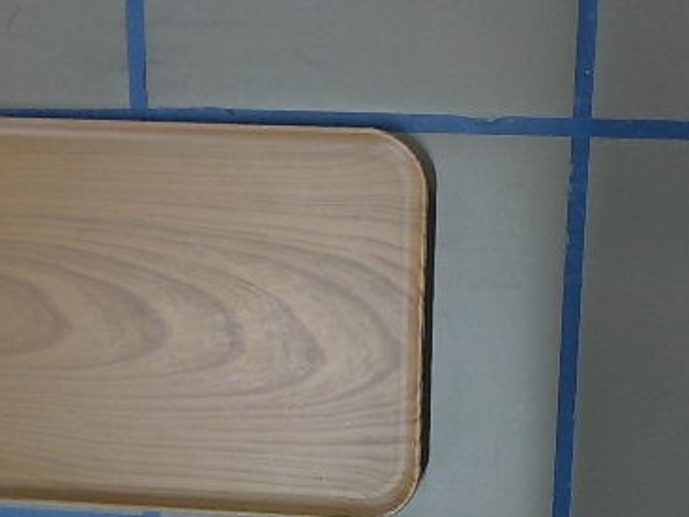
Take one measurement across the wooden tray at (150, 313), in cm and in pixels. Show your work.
True span ≈ 22.2 cm
Edge pixels: (144, 505), (157, 125)
Span in pixels = √((157 - 144)² + (505 - 125)²) = 380 px
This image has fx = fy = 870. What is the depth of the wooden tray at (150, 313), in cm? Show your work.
Distance from the camera = focal length · true span / span in pixels = 870 · 22.2 / 380 = 50.8 cm
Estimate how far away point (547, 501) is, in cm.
49.8
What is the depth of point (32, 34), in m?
0.471
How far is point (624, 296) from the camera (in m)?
0.476
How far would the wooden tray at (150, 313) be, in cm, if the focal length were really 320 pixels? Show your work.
Distance from the camera = focal length · true span / span in pixels = 320 · 22.2 / 380 = 18.7 cm
